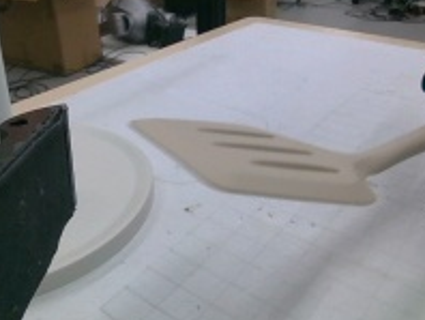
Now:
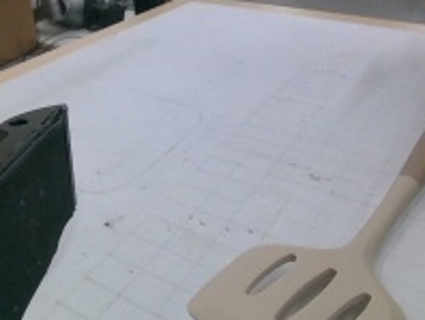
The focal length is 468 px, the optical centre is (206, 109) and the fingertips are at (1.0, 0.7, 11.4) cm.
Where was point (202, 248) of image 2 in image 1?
[271, 234]
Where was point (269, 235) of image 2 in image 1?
[330, 228]
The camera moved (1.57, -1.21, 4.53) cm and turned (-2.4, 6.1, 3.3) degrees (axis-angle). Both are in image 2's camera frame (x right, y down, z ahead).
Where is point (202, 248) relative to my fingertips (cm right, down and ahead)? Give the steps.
Match in image 1: (271, 234)
Lens distortion: small
With the camera's turn undone = (271, 234) rotated by (2.4, -6.1, -3.3) degrees = (227, 210)
Disparity in y = 210 - 248 = -38 px
Pixels from centre = 210 - 109 = 101 px
Depth = (focal length * move down - pixels from centre * move ahead) / disparity = (468 * (-1.21) - 101 * 4.53) / (-38) = (-566.28 - 457.53) / (-38) = -1023.81 / (-38) = 26.9 cm
Right of the camera = (x - centre x) * depth / focal length = (202 - 206) * 26.9 / 468 = -0.2 cm
Down from the camera = (y - centre y) * depth / focal length = (248 - 109) * 26.9 / 468 = 8.0 cm
Offset = (right, down, depth) - fingertips = (-0.2, 8.0, 26.9) - (1.0, 0.7, 11.4) = (-1.2, 7.3, 15.5) cm
Between the fingers? no
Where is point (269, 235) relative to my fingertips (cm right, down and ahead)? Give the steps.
Match in image 1: (330, 228)
Lens distortion: small
With the camera's turn undone = (330, 228) rotated by (2.4, -6.1, -3.3) degrees = (283, 199)
Disparity in y = 199 - 235 = -36 px
Pixels from centre = 199 - 109 = 90 px
Depth = (focal length * move down - pixels from centre * move ahead) / disparity = (468 * (-1.21) - 90 * 4.53) / (-36) = (-566.28 - 407.7) / (-36) = -973.98 / (-36) = 27.1 cm
Right of the camera = (x - centre x) * depth / focal length = (269 - 206) * 27.1 / 468 = 3.6 cm
Down from the camera = (y - centre y) * depth / focal length = (235 - 109) * 27.1 / 468 = 7.3 cm
Offset = (right, down, depth) - fingertips = (3.6, 7.3, 27.1) - (1.0, 0.7, 11.4) = (2.6, 6.6, 15.7) cm
Between the fingers? no
